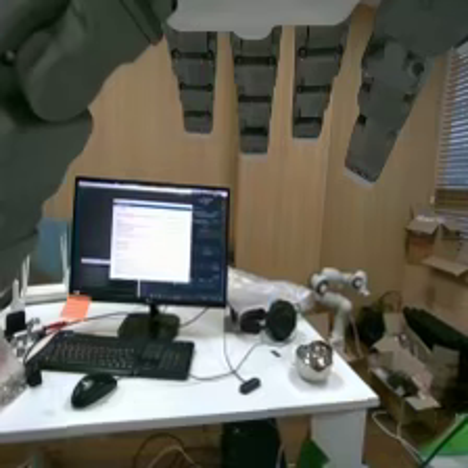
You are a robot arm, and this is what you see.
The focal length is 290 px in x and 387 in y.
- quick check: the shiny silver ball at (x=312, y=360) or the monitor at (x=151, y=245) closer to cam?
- The shiny silver ball.
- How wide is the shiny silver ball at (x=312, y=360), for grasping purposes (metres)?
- 0.106 m.
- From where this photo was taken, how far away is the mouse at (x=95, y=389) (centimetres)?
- 69.0 cm.
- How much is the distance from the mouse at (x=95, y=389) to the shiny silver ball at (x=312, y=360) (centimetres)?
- 59.0 cm.
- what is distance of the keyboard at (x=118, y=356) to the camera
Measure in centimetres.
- 84.2 cm.
